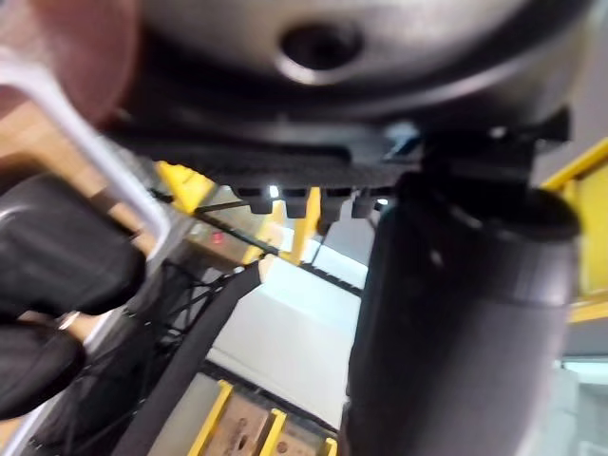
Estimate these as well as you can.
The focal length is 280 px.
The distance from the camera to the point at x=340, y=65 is 4.2 centimetres.
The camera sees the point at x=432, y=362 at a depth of 4.9 centimetres.
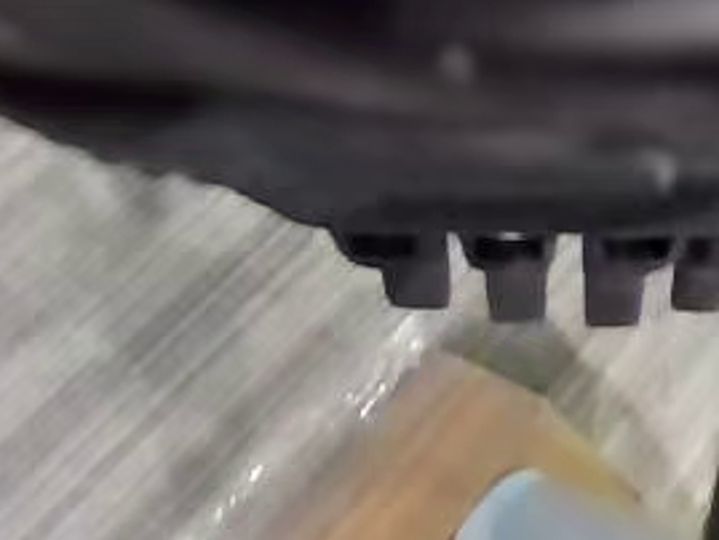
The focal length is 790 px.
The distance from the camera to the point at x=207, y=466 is 75.7 centimetres.
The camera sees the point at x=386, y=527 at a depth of 61.7 centimetres.
